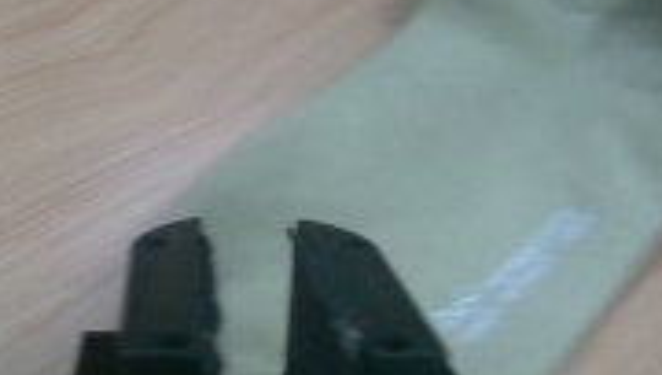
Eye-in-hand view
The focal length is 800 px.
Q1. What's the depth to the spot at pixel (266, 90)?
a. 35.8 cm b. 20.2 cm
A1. b. 20.2 cm

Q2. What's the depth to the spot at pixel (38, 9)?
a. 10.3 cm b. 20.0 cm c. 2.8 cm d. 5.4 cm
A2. b. 20.0 cm

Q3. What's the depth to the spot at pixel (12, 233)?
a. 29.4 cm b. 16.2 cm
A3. b. 16.2 cm

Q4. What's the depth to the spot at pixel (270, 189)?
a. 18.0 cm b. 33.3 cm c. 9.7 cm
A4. a. 18.0 cm

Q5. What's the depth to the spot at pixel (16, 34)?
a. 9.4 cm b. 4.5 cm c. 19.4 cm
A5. c. 19.4 cm

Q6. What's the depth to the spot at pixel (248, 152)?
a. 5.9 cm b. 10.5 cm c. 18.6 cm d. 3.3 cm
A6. c. 18.6 cm

